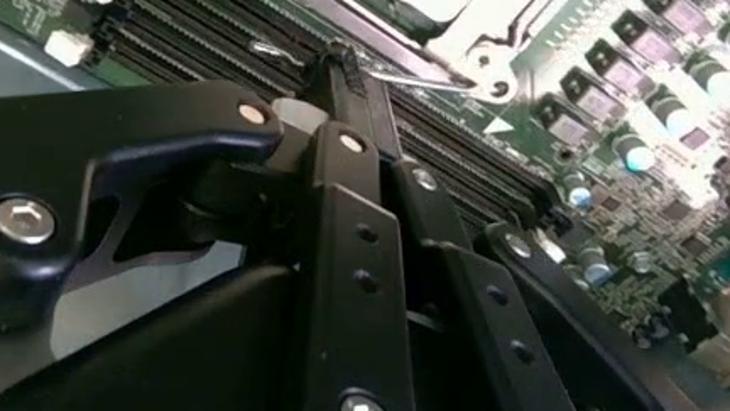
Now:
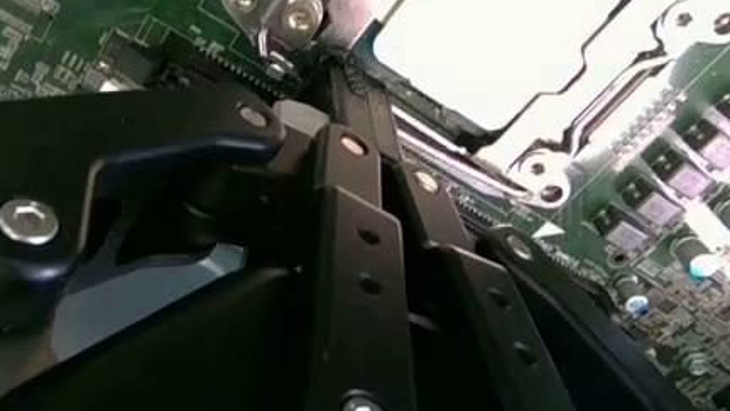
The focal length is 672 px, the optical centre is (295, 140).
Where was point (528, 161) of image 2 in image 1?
[474, 53]
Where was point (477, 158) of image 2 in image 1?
[428, 50]
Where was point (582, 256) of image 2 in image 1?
[530, 152]
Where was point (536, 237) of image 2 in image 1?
[487, 133]
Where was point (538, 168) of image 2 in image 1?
[483, 60]
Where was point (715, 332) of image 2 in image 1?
[658, 231]
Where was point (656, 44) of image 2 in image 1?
out of view
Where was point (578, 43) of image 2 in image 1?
out of view
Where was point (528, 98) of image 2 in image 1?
out of view
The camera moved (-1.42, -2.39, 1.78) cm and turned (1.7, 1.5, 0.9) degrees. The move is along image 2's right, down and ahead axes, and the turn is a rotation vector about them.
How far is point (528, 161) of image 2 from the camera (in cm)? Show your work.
In image 1: (474, 53)
Lens distortion: small
Corrected for the turn = (474, 53) rotated by (-1.7, -1.5, -0.9) degrees = (453, 71)
Disparity in y = 71 - 161 = -90 px
Pixels from centre = 71 - 140 = -69 px
Depth = (focal length * move down - pixels from centre * move ahead) / disparity = (672 * (-2.39) - (-69) * 1.78) / (-90) = (-1606.08 - (-122.82)) / (-90) = -1483.26 / (-90) = 16.5 cm
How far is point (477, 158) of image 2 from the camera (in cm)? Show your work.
In image 1: (428, 50)
Lens distortion: small
Corrected for the turn = (428, 50) rotated by (-1.7, -1.5, -0.9) degrees = (408, 69)
Disparity in y = 69 - 158 = -89 px
Pixels from centre = 69 - 140 = -71 px
Depth = (focal length * move down - pixels from centre * move ahead) / disparity = (672 * (-2.39) - (-71) * 1.78) / (-89) = (-1606.08 - (-126.38)) / (-89) = -1479.7 / (-89) = 16.6 cm
